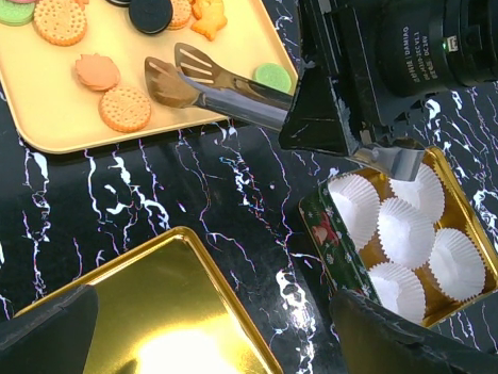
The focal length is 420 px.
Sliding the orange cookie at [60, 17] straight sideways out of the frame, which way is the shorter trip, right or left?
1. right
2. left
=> 2
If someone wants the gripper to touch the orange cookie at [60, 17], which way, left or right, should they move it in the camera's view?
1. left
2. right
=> 1
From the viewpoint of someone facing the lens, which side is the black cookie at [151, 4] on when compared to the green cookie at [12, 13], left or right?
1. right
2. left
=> 2
